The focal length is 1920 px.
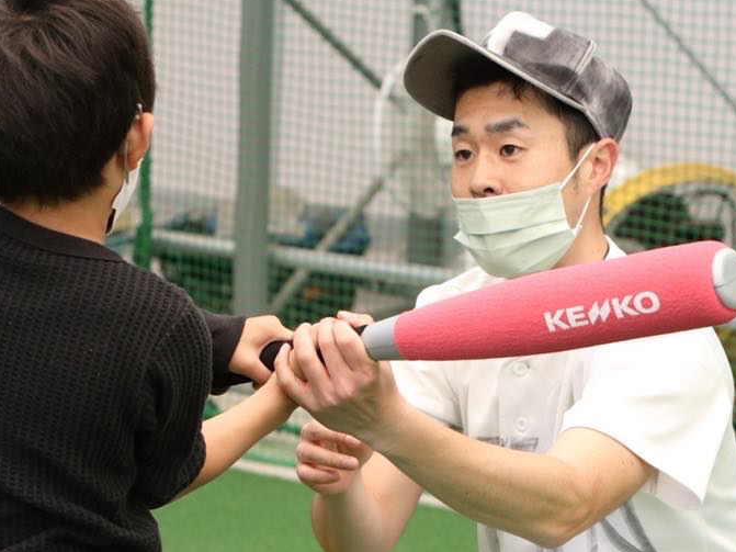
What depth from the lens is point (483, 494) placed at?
2144 millimetres

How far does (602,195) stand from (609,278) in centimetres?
81

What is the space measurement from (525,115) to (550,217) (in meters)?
0.14

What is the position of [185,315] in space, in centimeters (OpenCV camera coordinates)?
(-19, 4, 204)

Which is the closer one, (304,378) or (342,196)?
(304,378)

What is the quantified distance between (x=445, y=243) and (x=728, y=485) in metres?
4.48

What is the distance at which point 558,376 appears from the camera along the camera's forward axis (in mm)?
2606

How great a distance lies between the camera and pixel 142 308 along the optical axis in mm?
2018

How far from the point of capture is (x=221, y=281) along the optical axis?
23.4ft

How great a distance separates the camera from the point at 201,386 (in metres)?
2.09

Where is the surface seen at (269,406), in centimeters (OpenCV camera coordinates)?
(-11, 15, 222)

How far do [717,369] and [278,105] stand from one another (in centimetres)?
486

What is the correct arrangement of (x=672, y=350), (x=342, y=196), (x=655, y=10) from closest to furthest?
(x=672, y=350) < (x=655, y=10) < (x=342, y=196)

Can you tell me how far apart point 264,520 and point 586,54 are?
314 centimetres

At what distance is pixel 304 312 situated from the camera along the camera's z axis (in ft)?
23.6

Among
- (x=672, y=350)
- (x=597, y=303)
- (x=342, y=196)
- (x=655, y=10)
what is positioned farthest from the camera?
(x=342, y=196)

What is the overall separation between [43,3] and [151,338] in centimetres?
36

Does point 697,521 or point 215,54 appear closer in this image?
point 697,521

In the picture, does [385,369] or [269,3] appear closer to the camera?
[385,369]

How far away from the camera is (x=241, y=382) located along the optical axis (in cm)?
235

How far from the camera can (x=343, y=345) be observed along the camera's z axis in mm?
2045

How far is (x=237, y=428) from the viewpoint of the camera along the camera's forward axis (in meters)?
2.21

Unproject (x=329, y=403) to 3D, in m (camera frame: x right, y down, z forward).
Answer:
(-0.04, 0.14, 2.08)
